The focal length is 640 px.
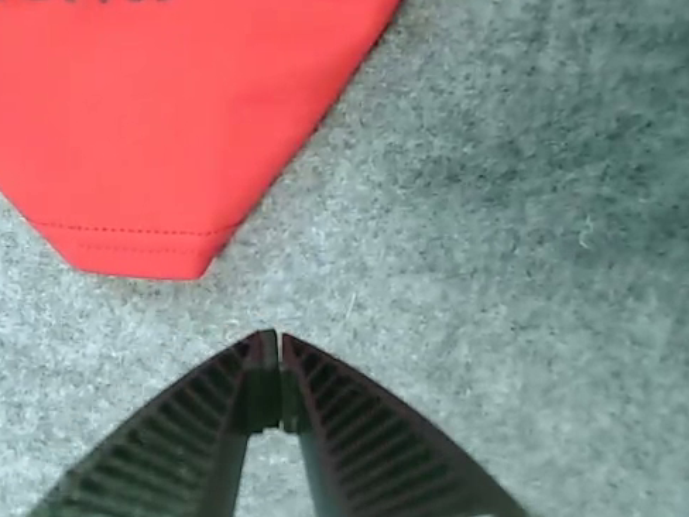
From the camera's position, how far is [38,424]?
0.668 feet

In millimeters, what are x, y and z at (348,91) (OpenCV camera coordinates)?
(1, -44, 166)

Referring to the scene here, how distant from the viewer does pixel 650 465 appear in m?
0.174

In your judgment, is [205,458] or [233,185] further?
[233,185]

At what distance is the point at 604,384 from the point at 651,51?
8.4cm

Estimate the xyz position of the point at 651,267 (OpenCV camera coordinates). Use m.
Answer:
(0.077, 0.002, 0.165)

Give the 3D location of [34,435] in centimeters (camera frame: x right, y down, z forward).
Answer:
(-10.0, 5.7, 20.5)

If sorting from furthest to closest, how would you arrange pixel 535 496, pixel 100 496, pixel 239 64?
pixel 535 496
pixel 239 64
pixel 100 496

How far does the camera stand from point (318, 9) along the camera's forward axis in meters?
0.149

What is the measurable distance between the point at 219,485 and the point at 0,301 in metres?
0.139

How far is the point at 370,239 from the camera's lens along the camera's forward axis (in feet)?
0.571

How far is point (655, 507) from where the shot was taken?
17.6 cm

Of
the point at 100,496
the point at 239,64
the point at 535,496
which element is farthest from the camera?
the point at 535,496

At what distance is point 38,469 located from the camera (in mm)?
207

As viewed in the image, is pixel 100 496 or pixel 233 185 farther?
pixel 233 185

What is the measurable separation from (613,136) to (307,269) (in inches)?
3.37

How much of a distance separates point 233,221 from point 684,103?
0.376ft

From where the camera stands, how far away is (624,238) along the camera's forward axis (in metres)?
0.164

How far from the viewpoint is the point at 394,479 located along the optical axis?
0.281 feet

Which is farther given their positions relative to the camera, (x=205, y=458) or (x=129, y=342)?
(x=129, y=342)

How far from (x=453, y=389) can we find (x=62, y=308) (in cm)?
11.9

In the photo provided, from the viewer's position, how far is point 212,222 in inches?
6.53

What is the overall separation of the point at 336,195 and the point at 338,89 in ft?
0.094
